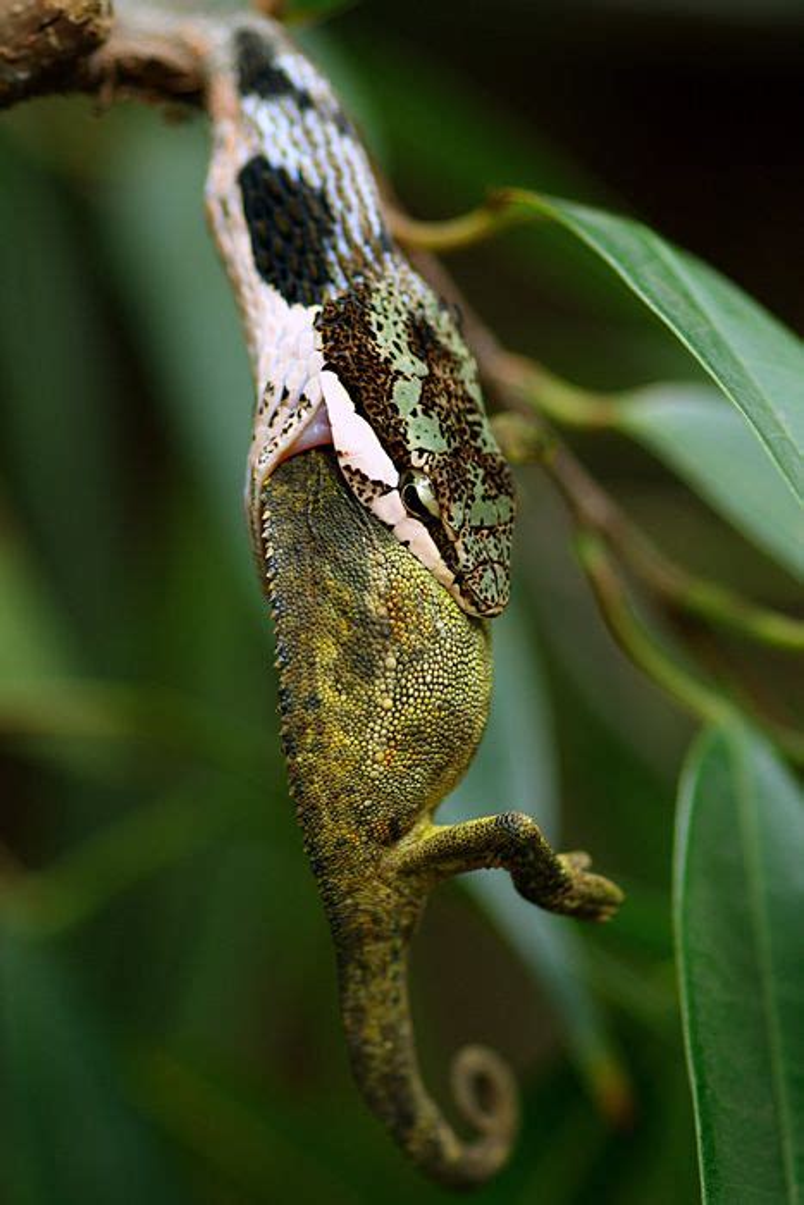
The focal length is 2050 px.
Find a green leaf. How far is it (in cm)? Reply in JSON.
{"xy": [536, 794], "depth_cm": 21.4}
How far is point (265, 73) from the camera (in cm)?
17.2
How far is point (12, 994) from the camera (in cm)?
25.1
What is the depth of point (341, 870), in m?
0.144
